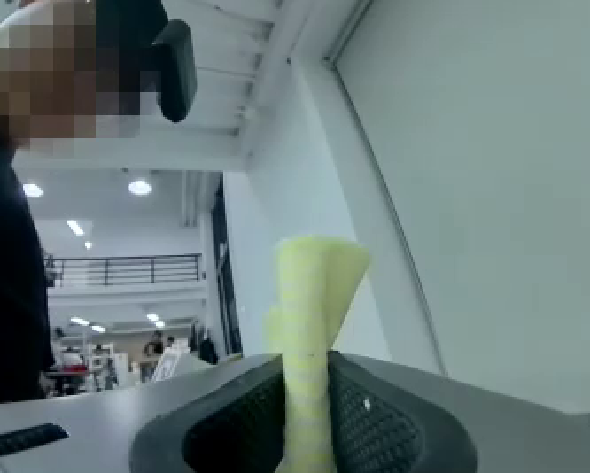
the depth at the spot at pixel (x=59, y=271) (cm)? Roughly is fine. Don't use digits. Five hundred fifty-eight centimetres.
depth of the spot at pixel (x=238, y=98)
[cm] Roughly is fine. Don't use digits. One hundred ninety-three centimetres.
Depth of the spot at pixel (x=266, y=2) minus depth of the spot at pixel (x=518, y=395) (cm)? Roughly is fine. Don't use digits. Seventy-two centimetres.
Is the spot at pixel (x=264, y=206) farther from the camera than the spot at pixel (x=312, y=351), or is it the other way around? The spot at pixel (x=264, y=206).
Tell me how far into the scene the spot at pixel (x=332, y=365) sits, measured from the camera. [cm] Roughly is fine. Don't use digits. Nine centimetres.
